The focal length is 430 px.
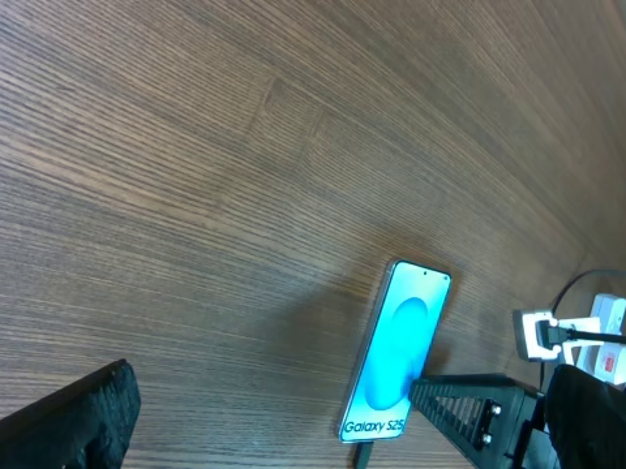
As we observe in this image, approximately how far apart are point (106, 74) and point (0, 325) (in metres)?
0.12

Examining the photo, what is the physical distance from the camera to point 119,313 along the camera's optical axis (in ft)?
0.73

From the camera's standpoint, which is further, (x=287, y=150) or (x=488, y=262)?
(x=488, y=262)

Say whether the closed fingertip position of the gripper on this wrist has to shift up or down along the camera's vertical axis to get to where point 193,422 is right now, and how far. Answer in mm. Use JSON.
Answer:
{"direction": "down", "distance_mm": 78}

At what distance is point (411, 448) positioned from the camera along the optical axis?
37.3 centimetres

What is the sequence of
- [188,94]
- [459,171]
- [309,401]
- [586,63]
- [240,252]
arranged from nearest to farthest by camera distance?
[188,94] < [240,252] < [309,401] < [459,171] < [586,63]

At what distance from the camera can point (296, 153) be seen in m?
0.26

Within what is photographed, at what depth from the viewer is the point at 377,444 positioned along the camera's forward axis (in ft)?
1.14

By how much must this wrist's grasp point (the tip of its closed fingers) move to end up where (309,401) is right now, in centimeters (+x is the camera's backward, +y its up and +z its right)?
(-20.5, -8.5, -0.9)

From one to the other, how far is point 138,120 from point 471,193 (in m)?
0.26

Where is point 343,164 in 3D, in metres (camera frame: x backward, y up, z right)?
(-0.279, 0.046, 0.021)

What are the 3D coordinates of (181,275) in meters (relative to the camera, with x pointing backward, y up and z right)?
(-0.237, -0.022, -0.071)

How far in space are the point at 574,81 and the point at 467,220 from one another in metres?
0.20

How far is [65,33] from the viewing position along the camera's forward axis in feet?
0.63

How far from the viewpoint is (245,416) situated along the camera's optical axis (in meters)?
0.27

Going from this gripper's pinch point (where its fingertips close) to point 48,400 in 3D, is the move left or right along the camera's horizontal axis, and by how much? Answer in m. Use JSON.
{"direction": "left", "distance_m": 0.052}

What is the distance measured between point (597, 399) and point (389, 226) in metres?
0.24

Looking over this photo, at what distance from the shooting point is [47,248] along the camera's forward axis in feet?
0.66

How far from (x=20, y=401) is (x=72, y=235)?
8.2 centimetres

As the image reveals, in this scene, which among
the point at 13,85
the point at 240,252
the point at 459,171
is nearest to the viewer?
the point at 13,85

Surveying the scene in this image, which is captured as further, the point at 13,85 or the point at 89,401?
the point at 13,85

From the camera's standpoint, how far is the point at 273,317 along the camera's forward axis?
271 mm

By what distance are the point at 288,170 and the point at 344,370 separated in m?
0.15

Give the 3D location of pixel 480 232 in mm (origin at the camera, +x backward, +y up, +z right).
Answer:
(-370, 2, 151)

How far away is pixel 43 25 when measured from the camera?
18.7cm

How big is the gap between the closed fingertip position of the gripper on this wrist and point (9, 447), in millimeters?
59

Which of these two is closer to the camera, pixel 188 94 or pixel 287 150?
pixel 188 94
